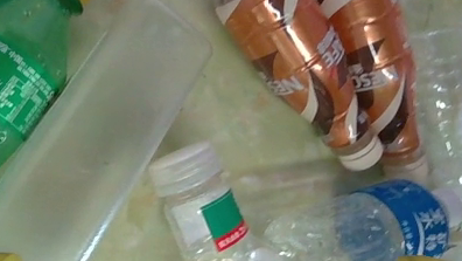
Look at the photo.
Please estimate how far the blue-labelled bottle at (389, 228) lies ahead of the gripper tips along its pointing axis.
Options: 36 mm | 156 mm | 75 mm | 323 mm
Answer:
156 mm
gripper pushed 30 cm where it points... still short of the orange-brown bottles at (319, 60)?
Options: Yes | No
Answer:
No
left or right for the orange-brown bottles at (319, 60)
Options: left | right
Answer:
right
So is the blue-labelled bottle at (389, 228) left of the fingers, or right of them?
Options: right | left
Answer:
right
